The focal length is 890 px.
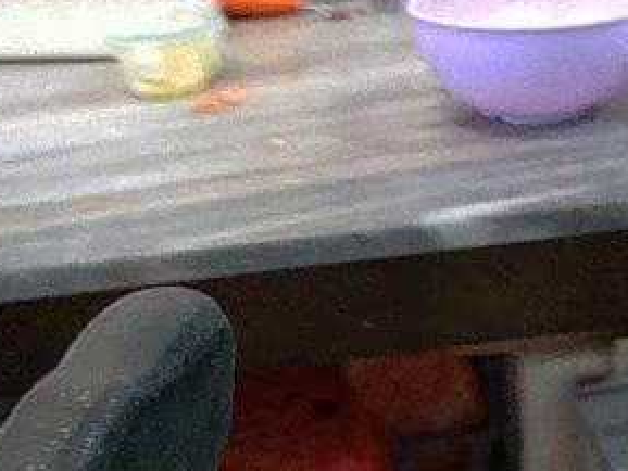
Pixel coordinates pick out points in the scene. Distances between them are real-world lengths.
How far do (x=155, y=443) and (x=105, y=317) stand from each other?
0.70 inches

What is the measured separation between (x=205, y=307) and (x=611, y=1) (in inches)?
18.60

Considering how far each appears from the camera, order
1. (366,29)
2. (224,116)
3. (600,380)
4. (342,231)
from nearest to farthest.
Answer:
1. (342,231)
2. (224,116)
3. (366,29)
4. (600,380)

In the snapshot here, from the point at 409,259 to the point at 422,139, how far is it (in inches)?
4.21

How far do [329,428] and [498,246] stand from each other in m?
0.316

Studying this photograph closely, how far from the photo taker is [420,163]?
0.451 m

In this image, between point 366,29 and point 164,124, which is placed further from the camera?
point 366,29

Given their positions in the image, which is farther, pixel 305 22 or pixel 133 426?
pixel 305 22

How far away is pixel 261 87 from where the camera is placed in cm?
60.1

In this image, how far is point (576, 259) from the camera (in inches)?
15.68

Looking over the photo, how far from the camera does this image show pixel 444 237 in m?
0.392

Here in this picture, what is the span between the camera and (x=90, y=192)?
0.470 meters

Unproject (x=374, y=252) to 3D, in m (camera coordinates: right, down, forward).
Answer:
(0.028, 0.008, 0.394)

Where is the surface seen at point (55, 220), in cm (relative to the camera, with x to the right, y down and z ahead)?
(-12.1, -0.6, 44.5)

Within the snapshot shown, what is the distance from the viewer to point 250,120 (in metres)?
0.544

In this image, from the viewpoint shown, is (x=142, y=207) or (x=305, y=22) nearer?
(x=142, y=207)

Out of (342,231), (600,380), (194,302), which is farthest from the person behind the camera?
(600,380)

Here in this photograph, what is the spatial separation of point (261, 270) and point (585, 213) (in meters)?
0.147

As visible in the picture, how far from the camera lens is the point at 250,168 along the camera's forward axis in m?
0.472

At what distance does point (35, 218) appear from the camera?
17.74 inches

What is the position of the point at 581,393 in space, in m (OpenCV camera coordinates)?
(0.297, 0.177, 0.944)

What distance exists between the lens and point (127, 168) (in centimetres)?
49.6

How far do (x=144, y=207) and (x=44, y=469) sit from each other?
0.383 m
